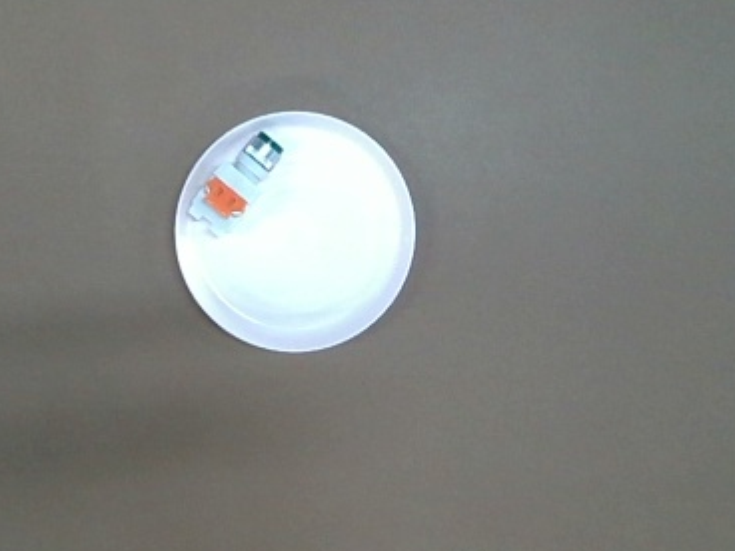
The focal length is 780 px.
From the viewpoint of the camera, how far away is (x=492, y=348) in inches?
25.02

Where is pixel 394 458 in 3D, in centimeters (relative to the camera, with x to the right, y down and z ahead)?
(2.1, 14.9, 63.5)

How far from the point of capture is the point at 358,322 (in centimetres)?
61.0

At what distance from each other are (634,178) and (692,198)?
1.93 inches

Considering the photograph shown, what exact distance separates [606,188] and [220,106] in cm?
30.8

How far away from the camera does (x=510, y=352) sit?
637 millimetres

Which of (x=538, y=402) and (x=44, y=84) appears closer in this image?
(x=44, y=84)

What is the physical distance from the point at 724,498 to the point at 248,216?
1.485ft

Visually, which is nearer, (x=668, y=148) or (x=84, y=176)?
(x=84, y=176)

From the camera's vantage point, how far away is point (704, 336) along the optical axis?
65.4cm

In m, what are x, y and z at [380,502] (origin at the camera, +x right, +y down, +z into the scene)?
(0.009, 0.186, 0.637)

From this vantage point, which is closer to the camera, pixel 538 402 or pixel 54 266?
pixel 54 266

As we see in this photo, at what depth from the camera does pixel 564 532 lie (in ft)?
2.152

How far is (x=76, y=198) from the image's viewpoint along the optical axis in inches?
23.16

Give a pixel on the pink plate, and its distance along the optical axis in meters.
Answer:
[324,310], 0.614 meters

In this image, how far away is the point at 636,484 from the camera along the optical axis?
2.162 ft

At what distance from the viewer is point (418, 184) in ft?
2.026

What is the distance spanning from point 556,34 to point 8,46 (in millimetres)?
423
